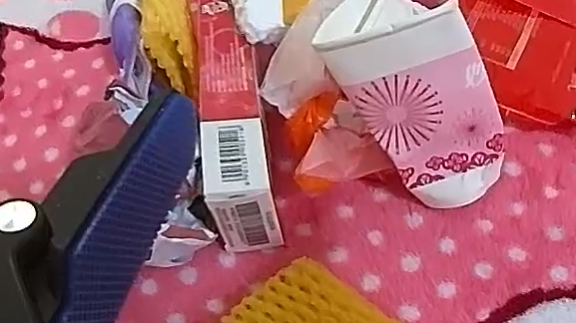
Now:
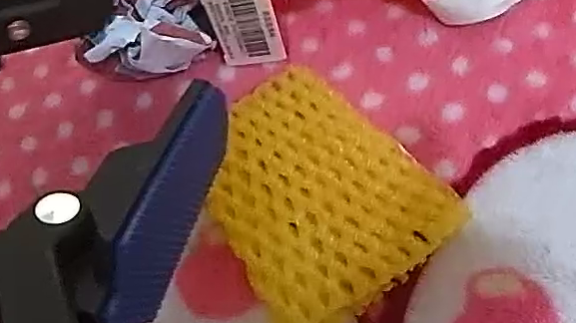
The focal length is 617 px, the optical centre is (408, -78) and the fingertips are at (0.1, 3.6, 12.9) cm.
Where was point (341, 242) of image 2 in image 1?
out of view
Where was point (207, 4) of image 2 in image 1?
[213, 208]
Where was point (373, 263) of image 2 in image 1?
out of view
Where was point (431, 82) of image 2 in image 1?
[423, 262]
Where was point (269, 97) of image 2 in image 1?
[279, 289]
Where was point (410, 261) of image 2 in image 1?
out of view
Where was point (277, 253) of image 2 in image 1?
out of view
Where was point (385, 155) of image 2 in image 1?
out of view
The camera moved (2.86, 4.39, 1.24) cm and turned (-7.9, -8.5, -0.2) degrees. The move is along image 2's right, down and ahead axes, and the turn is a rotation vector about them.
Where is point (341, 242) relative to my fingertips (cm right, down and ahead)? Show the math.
In image 1: out of view, so can't triangulate
Estimated depth: about 14.7 cm
Right of the camera: about -1.8 cm
Down from the camera: about 8.5 cm
From the fingertips = (right, down, depth) - fingertips = (-1.8, 8.5, 14.7) - (0.1, 3.6, 12.9) = (-1.9, 4.9, 1.8) cm
Is that point where the fingertips would close? no
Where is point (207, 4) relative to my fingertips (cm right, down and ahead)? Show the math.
In image 1: (213, 208)
Lens distortion: too large to triangulate
Estimated depth: about 19.4 cm
Right of the camera: about -6.6 cm
Down from the camera: about 2.7 cm
From the fingertips = (right, down, depth) - fingertips = (-6.6, 2.7, 19.4) - (0.1, 3.6, 12.9) = (-6.7, -0.9, 6.5) cm
Is that point where the fingertips would close? no
